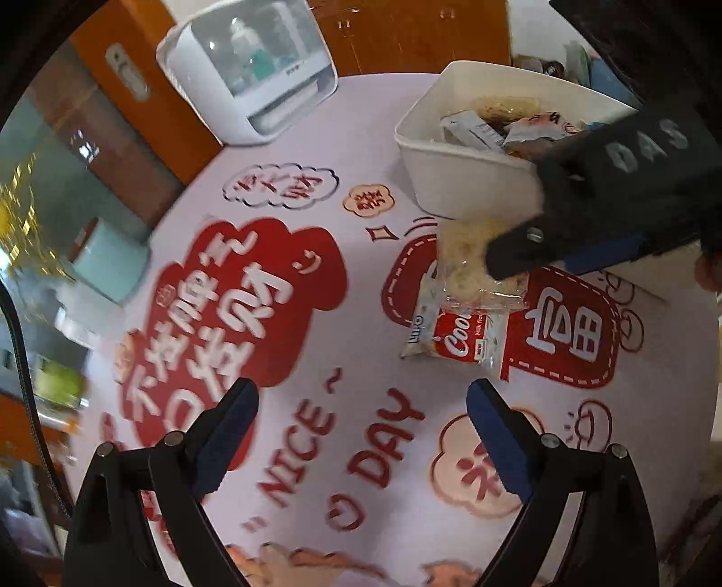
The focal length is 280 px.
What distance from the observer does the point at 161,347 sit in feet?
0.909

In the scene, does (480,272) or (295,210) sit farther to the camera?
(295,210)

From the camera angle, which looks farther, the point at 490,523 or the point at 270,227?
the point at 270,227

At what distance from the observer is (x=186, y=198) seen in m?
0.426

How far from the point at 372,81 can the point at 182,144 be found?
411mm

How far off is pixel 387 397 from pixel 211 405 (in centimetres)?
16.6

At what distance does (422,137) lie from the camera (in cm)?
22.6

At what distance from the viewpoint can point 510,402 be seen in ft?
0.539

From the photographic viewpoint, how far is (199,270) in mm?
312

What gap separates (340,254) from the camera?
25.7 cm

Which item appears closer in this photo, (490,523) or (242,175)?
(490,523)

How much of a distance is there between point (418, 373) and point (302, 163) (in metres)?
0.318

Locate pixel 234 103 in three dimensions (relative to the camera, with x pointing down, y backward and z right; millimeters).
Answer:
(-313, -312, -192)

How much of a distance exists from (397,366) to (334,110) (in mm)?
455

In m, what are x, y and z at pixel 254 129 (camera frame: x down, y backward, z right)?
(-0.292, -0.370, -0.174)

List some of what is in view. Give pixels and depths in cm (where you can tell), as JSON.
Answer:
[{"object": "white countertop appliance", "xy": [253, 76]}, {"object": "pale green canister", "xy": [113, 262]}, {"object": "white bin", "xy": [456, 176], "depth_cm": 18.2}]

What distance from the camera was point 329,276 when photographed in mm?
250

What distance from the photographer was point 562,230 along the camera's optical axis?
7.3 cm
